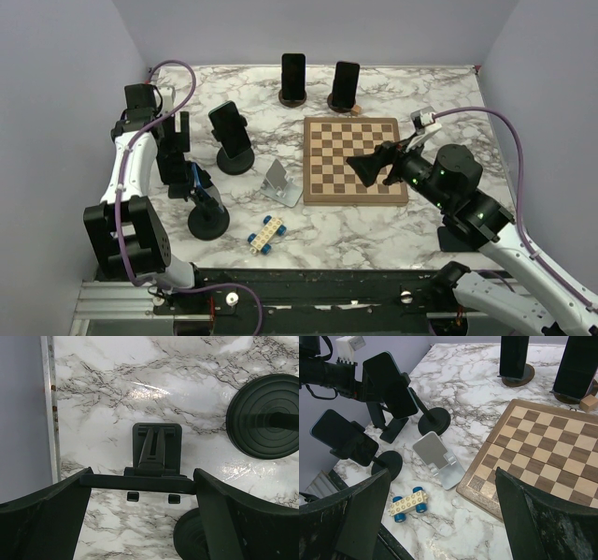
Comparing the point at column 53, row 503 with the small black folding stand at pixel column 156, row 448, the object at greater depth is the small black folding stand at pixel column 156, row 448.
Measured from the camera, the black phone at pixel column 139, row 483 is 10.2cm away.
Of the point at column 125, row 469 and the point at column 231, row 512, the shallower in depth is the point at column 231, row 512.
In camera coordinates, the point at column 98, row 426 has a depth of 27.3cm.
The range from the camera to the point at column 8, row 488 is 25.7cm.
